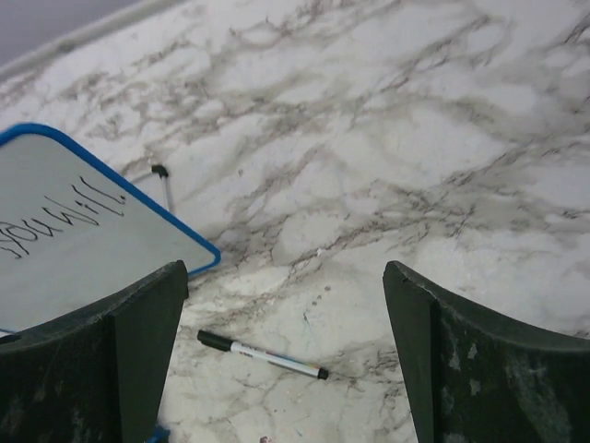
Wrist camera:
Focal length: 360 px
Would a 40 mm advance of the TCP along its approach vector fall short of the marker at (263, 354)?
Yes.
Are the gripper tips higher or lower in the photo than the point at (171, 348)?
Higher.
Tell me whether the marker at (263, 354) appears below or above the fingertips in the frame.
Below.
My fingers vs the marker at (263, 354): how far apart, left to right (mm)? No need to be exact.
28 mm left.
